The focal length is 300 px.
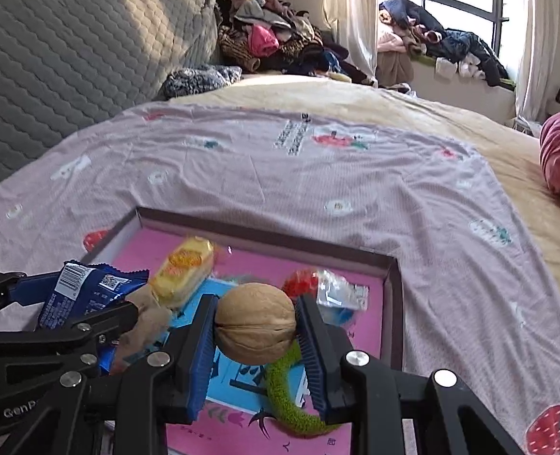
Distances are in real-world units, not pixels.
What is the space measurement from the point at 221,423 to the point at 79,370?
5.06 inches

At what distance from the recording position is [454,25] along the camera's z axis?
2169 millimetres

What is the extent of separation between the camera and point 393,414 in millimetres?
53

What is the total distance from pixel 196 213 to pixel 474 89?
2738 mm

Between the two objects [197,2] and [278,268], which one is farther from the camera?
[197,2]

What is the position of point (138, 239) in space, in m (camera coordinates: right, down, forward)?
(-0.168, 0.014, 0.326)

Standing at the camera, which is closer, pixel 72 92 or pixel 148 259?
pixel 148 259

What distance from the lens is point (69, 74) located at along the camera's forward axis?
60.4cm

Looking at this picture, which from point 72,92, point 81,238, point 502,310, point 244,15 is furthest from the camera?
point 244,15

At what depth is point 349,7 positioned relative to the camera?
177.5 centimetres

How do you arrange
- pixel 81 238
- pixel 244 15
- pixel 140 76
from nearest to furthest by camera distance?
pixel 81 238
pixel 140 76
pixel 244 15

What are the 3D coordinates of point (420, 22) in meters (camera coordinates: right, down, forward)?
(1.337, -1.877, 2.033)

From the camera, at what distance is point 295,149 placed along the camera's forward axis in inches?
21.12

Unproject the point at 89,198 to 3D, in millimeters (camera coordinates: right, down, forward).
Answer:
(-293, -45, 390)

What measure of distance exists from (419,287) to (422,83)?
8.274ft

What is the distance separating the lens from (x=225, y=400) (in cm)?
19.2

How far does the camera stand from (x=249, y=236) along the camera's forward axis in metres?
0.315

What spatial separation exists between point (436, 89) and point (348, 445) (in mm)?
2724

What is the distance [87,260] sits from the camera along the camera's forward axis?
263 mm

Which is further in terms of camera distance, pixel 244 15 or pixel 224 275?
pixel 244 15

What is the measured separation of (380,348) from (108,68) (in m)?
1.030

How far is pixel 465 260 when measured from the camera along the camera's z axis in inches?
12.37

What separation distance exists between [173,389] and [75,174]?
0.532 m
